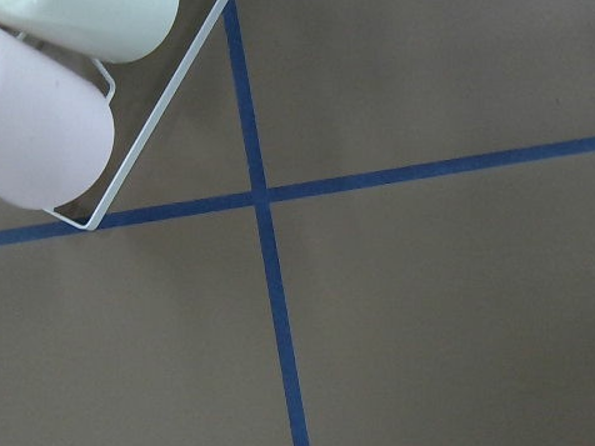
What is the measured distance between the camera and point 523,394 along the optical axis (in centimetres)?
36.0

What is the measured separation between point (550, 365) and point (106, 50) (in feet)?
1.04

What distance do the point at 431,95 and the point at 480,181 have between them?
6.5 cm

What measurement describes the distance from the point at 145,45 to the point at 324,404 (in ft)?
0.76

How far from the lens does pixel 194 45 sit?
0.38 meters

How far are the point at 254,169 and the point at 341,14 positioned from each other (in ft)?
0.39

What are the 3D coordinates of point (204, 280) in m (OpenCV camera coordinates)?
(-0.059, 0.037, 0.371)

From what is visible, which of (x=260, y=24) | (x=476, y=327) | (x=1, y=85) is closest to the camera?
(x=1, y=85)

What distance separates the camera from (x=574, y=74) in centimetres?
38.5

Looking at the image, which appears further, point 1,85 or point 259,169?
point 259,169

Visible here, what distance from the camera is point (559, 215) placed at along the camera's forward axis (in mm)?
374

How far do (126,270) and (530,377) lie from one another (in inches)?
10.42

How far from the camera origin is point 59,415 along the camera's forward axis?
14.21 inches

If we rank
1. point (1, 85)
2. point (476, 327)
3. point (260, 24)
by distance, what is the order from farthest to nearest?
point (260, 24), point (476, 327), point (1, 85)

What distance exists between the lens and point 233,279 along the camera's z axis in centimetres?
37.1

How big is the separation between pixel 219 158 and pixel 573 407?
275 mm

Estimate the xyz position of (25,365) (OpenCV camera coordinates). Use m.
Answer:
(-0.171, 0.090, 0.365)

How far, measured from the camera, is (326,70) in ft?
1.27

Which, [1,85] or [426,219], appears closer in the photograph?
[1,85]

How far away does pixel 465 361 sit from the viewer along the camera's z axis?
363 millimetres

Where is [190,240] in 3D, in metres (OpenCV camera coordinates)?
(-0.069, 0.011, 0.374)

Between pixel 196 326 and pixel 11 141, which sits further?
pixel 196 326

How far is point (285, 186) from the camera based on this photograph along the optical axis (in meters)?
0.38
